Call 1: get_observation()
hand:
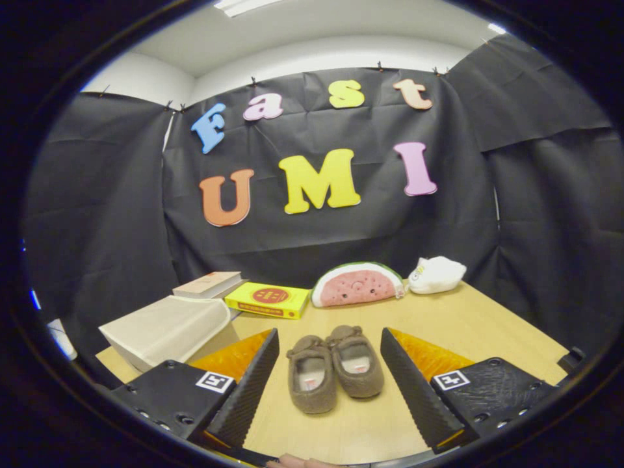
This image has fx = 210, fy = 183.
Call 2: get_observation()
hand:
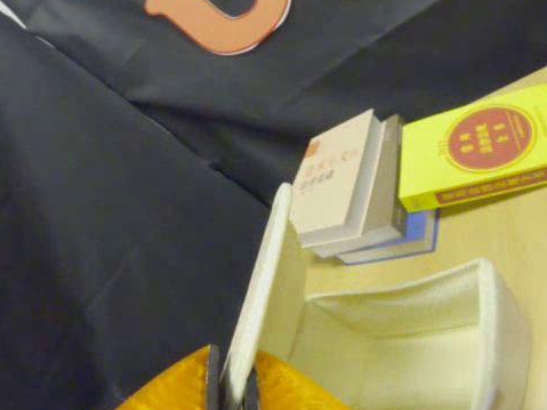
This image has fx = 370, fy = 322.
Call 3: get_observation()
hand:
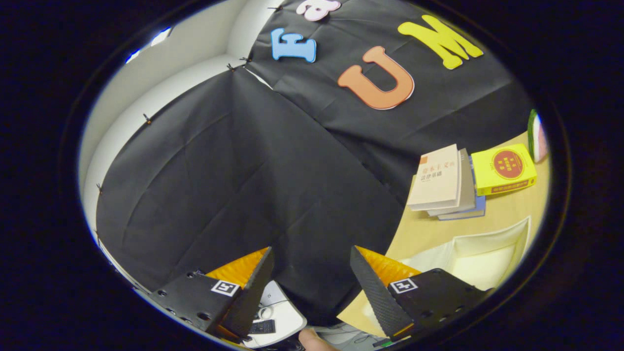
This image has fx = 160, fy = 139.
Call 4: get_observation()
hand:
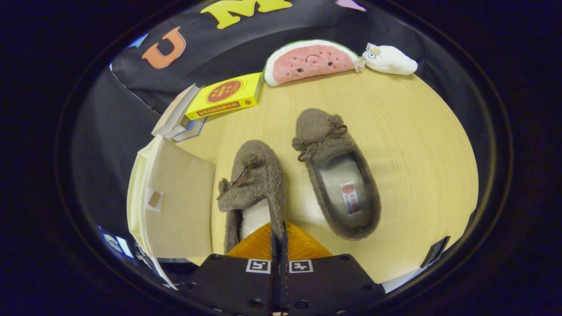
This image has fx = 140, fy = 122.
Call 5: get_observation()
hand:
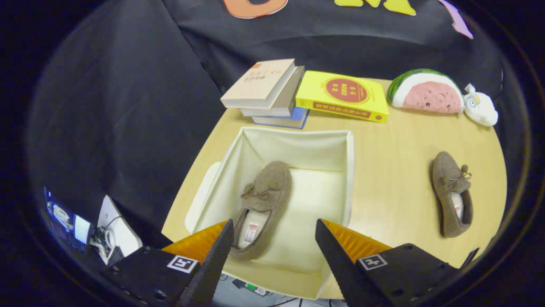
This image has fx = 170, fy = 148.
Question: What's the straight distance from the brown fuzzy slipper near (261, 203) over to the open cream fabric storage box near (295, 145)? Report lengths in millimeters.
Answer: 135

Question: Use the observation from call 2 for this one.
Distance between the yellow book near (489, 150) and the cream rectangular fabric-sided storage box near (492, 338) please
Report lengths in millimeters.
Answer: 342

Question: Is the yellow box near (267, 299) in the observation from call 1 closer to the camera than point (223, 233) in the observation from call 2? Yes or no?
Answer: yes

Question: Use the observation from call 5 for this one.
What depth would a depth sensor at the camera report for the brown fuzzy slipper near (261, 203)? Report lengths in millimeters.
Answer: 299

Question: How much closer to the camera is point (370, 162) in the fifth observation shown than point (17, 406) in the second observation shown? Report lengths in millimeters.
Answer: 308

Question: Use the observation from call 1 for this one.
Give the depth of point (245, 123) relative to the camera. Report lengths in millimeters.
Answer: 1015

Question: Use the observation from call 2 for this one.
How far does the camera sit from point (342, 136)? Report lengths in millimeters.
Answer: 688

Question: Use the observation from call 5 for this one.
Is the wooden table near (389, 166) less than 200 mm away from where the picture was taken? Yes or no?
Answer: no

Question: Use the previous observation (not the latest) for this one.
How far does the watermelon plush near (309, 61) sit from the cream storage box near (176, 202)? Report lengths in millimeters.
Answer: 475

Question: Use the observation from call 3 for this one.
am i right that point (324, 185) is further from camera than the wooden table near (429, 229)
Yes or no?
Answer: yes

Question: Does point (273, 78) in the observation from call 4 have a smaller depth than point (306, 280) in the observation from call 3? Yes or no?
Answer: yes

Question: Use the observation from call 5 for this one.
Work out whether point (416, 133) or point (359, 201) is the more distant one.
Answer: point (416, 133)

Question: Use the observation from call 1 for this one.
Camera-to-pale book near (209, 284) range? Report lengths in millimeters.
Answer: 692

